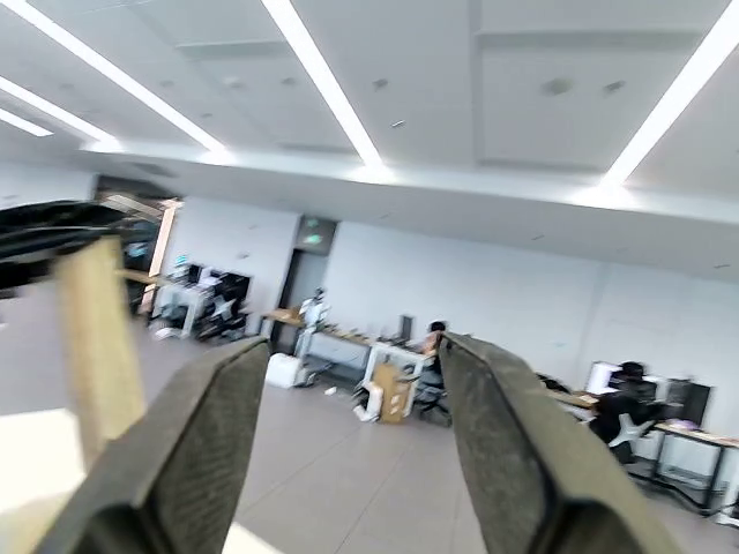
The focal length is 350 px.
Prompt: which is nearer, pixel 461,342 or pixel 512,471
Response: pixel 512,471

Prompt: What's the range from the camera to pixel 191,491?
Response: about 6.0 centimeters

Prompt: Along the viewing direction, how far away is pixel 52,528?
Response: about 4.8 centimeters

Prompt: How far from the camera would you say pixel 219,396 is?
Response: about 7.0 centimeters

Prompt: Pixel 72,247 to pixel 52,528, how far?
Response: about 23.8 centimeters

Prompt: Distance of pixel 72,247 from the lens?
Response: about 22.5 centimeters

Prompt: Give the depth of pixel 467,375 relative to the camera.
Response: about 8.0 centimeters

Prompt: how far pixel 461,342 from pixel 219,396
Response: about 5.6 centimeters

